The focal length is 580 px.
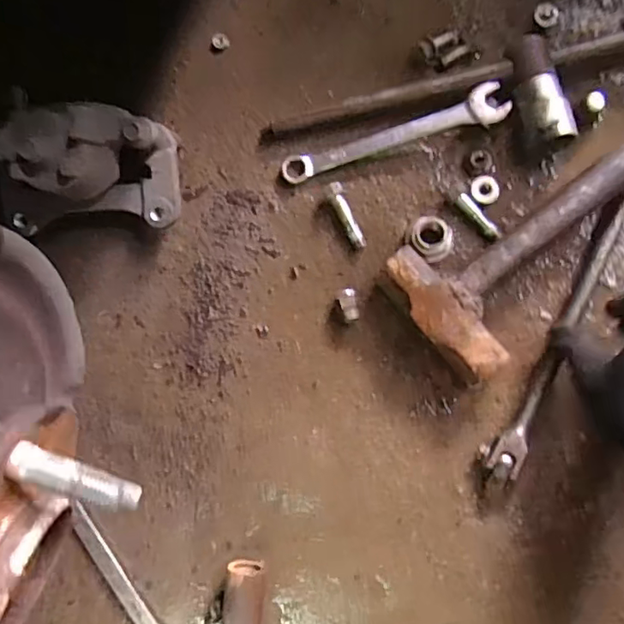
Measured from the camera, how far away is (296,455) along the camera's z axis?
51.3 cm

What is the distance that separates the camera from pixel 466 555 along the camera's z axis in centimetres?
48.6

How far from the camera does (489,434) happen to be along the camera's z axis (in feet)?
1.611

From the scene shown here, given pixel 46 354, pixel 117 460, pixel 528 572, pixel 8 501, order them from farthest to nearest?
pixel 117 460 > pixel 528 572 > pixel 46 354 > pixel 8 501

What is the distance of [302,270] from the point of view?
52.7 cm

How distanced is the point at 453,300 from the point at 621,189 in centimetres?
16.7

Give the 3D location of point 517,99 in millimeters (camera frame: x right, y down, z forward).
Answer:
(178, -184, 501)

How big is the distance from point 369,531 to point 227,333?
0.703 ft

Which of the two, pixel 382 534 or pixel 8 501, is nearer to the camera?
pixel 8 501

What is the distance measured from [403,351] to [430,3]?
1.083 ft

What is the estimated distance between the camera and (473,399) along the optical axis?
501 mm

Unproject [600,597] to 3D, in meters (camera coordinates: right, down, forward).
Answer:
(0.233, 0.231, 0.467)

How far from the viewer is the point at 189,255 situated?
54.1 centimetres

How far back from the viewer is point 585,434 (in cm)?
47.6

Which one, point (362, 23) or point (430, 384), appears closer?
point (430, 384)

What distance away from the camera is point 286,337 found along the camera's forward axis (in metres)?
0.523

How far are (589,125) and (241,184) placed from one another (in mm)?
315

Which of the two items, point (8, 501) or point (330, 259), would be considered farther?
point (330, 259)

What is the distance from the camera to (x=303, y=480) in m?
0.511

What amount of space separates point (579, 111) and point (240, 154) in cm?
30.4

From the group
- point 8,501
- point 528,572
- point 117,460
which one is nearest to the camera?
point 8,501

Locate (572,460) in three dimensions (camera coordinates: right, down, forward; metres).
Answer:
(0.214, 0.122, 0.475)

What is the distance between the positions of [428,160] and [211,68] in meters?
0.231
